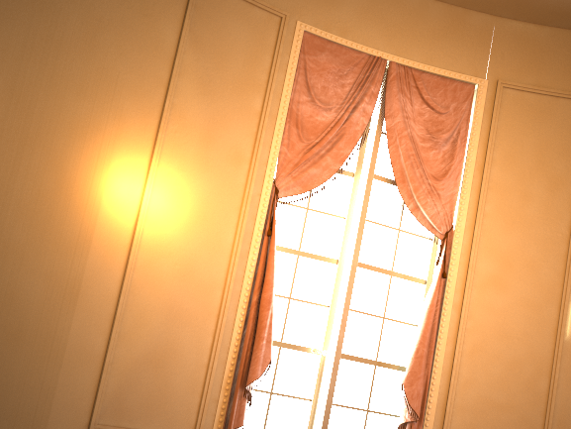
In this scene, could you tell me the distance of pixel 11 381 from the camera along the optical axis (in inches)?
182

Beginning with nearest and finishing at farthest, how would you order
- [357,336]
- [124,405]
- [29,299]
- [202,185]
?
1. [29,299]
2. [124,405]
3. [202,185]
4. [357,336]

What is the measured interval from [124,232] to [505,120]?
276cm

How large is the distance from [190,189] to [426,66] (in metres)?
1.93

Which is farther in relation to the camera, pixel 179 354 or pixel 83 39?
pixel 179 354

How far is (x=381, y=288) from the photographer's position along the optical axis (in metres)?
5.95

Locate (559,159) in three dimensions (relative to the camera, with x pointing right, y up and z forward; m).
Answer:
(1.91, 0.39, 6.01)

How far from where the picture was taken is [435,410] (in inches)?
224

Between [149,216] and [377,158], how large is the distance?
1.70 metres

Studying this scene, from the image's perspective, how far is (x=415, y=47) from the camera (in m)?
6.13

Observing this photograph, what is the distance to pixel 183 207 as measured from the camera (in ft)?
17.5

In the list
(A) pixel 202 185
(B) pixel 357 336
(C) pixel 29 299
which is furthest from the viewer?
(B) pixel 357 336

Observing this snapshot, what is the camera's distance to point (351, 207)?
19.8 feet

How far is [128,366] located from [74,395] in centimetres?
35

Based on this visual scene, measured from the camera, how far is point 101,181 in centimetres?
501

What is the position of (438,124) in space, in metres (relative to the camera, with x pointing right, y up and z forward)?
(1.06, 0.62, 6.03)

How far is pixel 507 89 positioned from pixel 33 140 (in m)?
3.26

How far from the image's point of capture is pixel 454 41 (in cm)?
619

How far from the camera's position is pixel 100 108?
5.02 metres

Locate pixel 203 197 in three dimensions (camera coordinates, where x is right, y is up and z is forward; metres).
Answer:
(-0.50, 0.10, 5.43)

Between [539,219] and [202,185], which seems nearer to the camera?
[202,185]

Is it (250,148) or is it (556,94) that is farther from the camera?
(556,94)

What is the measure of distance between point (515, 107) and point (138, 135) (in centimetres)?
266
